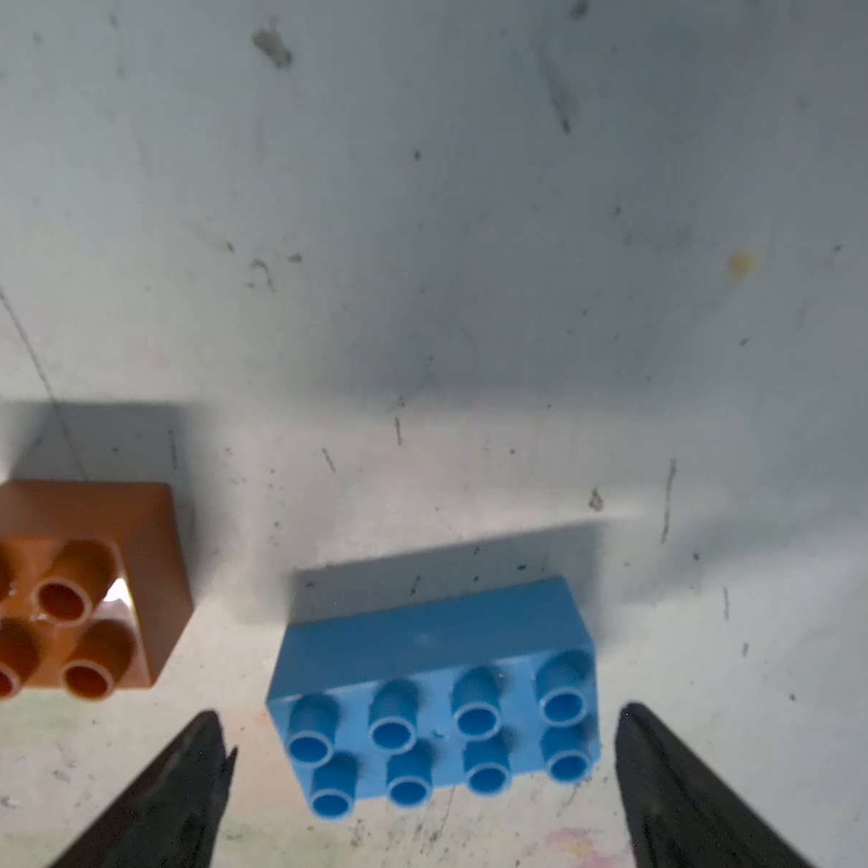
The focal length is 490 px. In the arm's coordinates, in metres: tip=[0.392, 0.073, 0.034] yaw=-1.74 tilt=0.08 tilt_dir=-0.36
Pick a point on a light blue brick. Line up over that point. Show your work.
Light blue brick: pixel (434, 715)
Going straight down, the gripper lands at: (412, 726)
Gap right in the image ≈ 0.004 m
Gap up in the image ≈ 0.000 m
Image right, in the arm's axes = (cos(yaw), sin(yaw)) = (cos(-1.74), sin(-1.74)) = (-0.168, -0.986)
Image up, in the arm's axes = (-sin(yaw), cos(yaw)) = (0.986, -0.168)
Move = gap right * image right + gap up * image up = 0.004 * (-0.168, -0.986) + 0.000 * (0.986, -0.168) = (-0.001, -0.004) m
New position = tip + move = (0.392, 0.073) + (-0.001, -0.004) = (0.391, 0.069) m
Distance to move = sqrt((-0.001)^2 + (-0.004)^2) = 0.004 m
Lined up before the move (within 0.02 m)? 0.004 < 0.02, so yes
